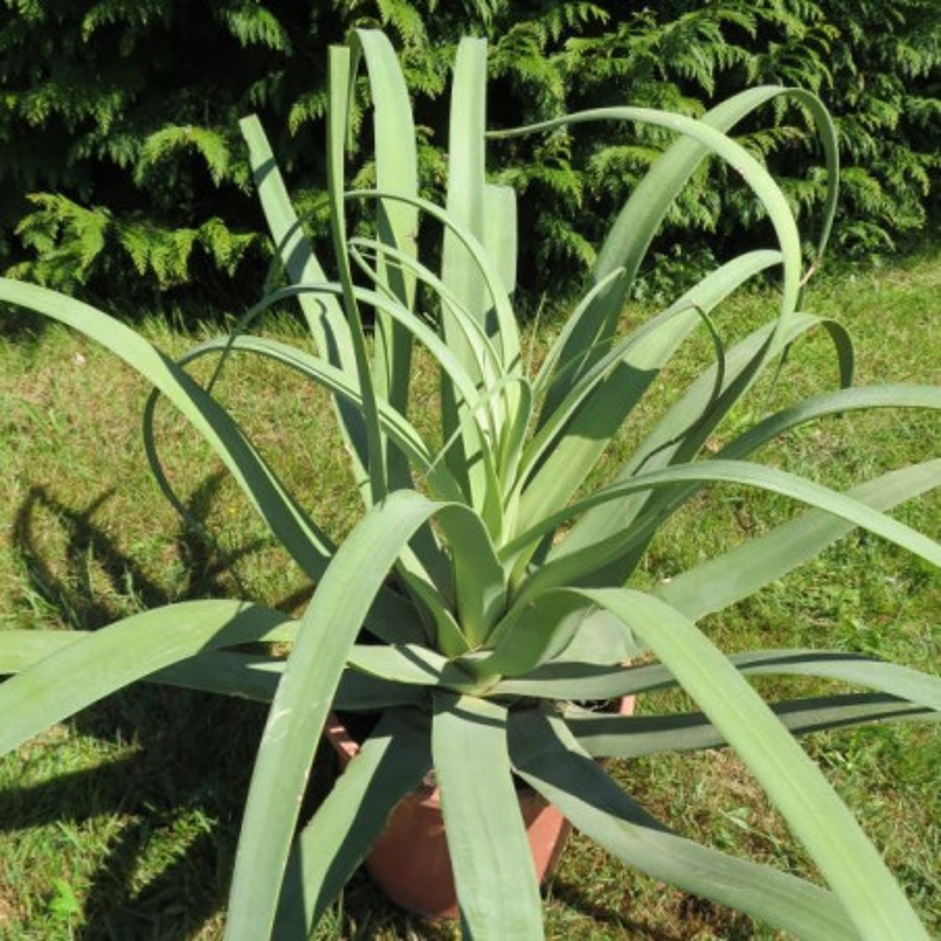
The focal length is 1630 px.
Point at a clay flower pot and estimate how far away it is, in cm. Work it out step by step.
Position in the image: (427, 842)
Endpoints: (375, 842), (569, 831)
Size in pixels = √((569 - 375)² + (842 - 831)²) = 194 px
Actual size ≈ 20.5 cm
Depth = focal length · actual size / size in pixels = 1630 · 20.5 / 194 = 172.2 cm
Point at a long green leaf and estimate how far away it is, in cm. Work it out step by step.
Position in the image: (392, 221)
Endpoints: (379, 34), (396, 488)
Size in pixels = √((396 - 379)² + (488 - 34)²) = 454 px
Actual size ≈ 46.9 cm
Depth = focal length · actual size / size in pixels = 1630 · 46.9 / 454 = 168.4 cm
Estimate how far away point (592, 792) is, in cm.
157.3
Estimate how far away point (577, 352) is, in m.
1.699
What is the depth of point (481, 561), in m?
1.544
